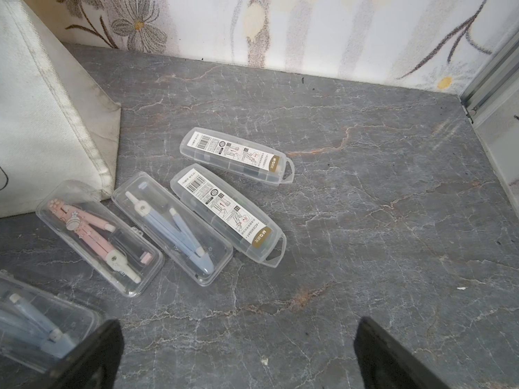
depth of the canvas bag at [5, 90]
(in inches) Answer in a sentence. Answer: The camera is 7.3 in from the canvas bag at [5, 90].
Does the canvas bag at [5, 90] lie on the left-hand or right-hand side of the gripper? Tell me briefly. Answer: Easy: left.
Is it an upward or downward move in the gripper's image to point at the canvas bag at [5, 90]? Tell me briefly. Answer: Up, in the camera frame.
